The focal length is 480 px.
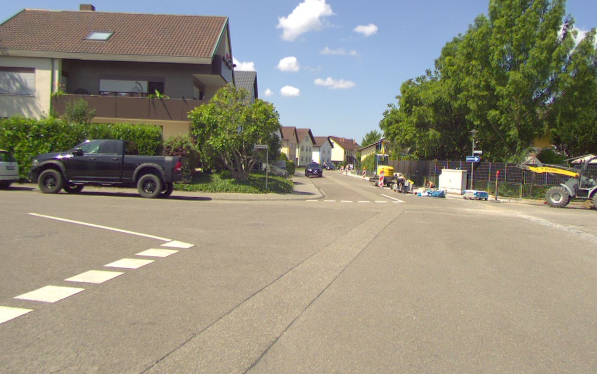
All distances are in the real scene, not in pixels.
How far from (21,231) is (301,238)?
16.8ft

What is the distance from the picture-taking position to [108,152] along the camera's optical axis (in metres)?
17.2

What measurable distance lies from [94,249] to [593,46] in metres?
30.0

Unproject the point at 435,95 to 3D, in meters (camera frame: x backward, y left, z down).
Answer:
(-32.50, -9.38, -5.98)

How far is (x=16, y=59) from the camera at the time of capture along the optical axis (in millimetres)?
26431

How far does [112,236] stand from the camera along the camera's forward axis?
835 cm

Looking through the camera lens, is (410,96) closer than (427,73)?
Yes

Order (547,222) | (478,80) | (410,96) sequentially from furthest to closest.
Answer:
(410,96) > (478,80) > (547,222)

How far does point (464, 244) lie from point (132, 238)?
593 centimetres

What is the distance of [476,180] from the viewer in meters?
31.3

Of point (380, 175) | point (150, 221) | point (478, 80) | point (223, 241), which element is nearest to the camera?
point (223, 241)

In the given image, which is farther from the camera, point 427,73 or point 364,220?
point 427,73

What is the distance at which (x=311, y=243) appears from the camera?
8502 mm

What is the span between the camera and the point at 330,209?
15.0m

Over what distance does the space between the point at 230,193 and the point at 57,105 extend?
12535 mm

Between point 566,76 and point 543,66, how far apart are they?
2.32 meters

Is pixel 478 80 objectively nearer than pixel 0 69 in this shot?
No

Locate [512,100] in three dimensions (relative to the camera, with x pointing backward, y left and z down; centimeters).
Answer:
(-2913, -1305, -508)

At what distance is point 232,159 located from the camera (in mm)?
21983

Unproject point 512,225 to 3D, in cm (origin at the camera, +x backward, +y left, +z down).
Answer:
(-1256, -557, 95)

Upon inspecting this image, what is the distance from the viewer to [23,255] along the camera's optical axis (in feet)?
22.2

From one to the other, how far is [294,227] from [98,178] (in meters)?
9.89

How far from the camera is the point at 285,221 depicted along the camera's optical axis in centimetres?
1138
